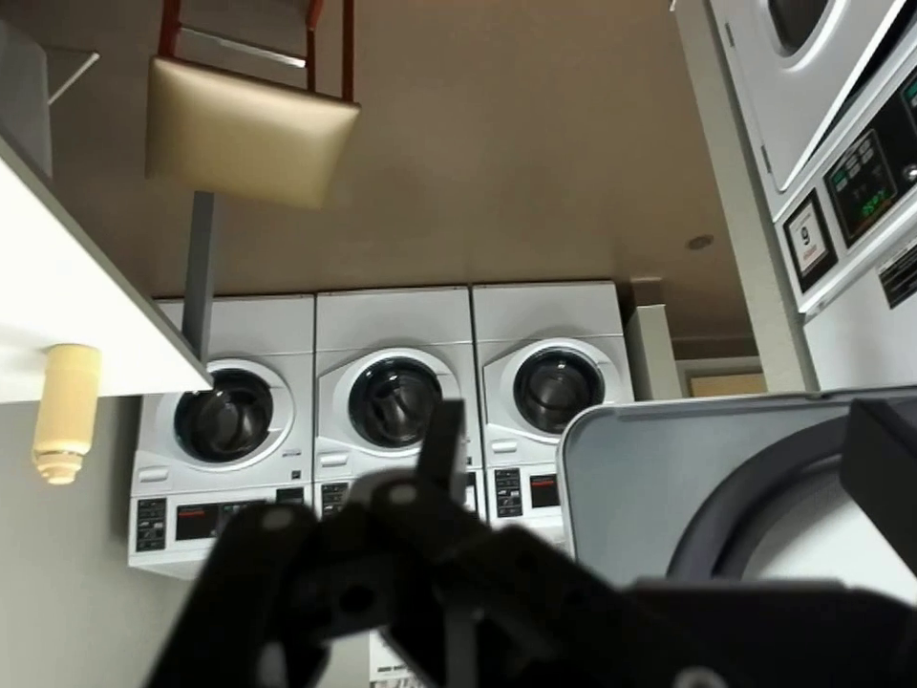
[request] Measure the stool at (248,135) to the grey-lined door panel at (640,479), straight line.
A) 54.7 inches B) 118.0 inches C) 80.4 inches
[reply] A
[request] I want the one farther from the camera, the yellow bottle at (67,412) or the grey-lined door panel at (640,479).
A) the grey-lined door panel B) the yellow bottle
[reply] B
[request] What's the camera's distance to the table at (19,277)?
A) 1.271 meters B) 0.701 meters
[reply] A
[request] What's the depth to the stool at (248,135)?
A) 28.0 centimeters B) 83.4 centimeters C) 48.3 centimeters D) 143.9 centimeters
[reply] D
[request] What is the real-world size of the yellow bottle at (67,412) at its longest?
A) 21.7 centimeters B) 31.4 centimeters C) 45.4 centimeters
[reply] B
